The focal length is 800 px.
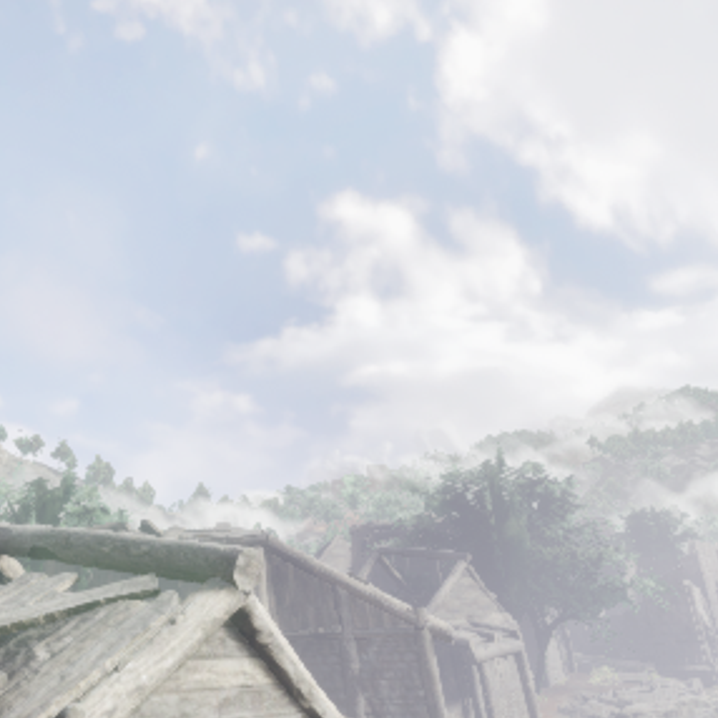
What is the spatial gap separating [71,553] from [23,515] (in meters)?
25.9

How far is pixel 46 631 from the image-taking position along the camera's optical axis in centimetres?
822

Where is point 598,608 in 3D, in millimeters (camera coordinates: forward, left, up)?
(48933, -11948, -13297)

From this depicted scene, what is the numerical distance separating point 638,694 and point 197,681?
49.9 metres

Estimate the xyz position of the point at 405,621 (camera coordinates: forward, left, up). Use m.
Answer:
(27.85, -1.05, -8.39)

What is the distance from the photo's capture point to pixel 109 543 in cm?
981

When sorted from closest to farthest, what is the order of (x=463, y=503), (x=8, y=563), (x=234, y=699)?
(x=234, y=699), (x=8, y=563), (x=463, y=503)

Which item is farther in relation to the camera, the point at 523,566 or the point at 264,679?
the point at 523,566

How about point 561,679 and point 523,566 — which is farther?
point 561,679

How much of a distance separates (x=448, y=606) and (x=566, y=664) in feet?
92.8

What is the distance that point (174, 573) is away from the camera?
918 centimetres

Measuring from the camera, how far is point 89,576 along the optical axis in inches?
1172

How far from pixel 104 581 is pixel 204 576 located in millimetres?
18105

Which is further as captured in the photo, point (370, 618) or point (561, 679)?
point (561, 679)

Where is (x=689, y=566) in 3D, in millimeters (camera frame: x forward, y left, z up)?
(73332, -24704, -16174)

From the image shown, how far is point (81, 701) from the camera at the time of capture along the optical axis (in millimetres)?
7098

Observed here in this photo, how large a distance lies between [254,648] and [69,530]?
2.98 metres

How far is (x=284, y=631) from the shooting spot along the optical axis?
2718 cm

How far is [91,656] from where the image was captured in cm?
751

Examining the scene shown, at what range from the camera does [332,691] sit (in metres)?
26.9

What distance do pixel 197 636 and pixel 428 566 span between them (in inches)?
2186

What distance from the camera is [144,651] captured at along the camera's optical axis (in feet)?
25.3

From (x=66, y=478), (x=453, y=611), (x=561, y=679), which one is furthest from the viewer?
(x=561, y=679)
